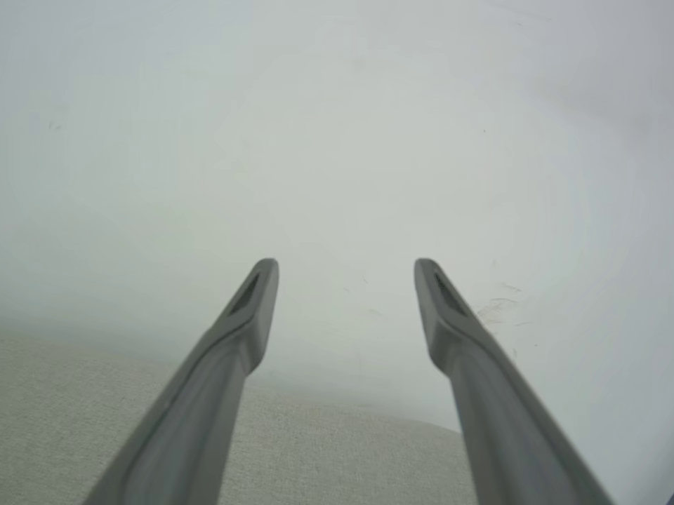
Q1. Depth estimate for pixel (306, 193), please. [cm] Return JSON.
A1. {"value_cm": 52.5}

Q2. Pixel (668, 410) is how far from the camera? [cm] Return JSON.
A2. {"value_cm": 59.7}

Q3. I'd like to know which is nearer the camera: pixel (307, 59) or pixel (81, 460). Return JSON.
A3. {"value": "pixel (81, 460)"}

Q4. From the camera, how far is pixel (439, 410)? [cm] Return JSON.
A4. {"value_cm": 61.3}

